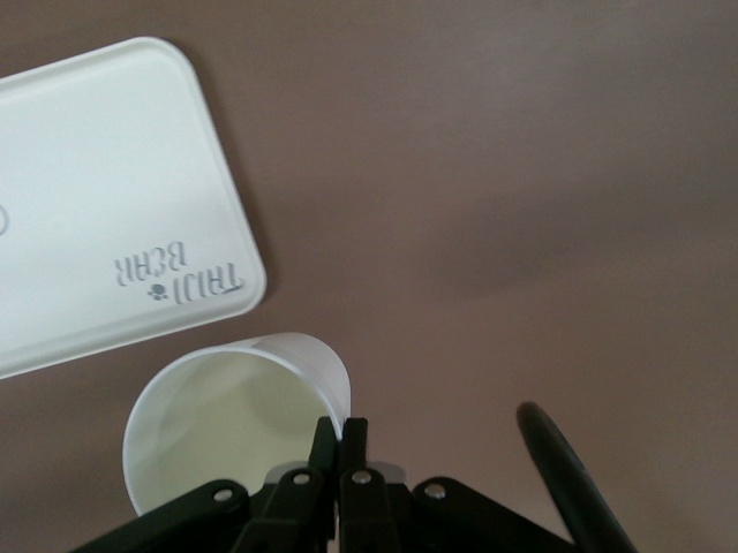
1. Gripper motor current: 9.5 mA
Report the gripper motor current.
9.5 mA
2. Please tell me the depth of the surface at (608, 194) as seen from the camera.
36.7 cm
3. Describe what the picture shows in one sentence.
A black gripper holds or touches the rim of a white cup on a plain brownish surface, near a white rounded-corner object printed with "TAIJI BEAR" and a paw print.
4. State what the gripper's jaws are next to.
The jaws are at the rim of a white cup.
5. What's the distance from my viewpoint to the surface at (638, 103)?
34.6 cm
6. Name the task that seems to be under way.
Gripping or moving a cup
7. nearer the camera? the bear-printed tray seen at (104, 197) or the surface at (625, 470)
the bear-printed tray seen at (104, 197)
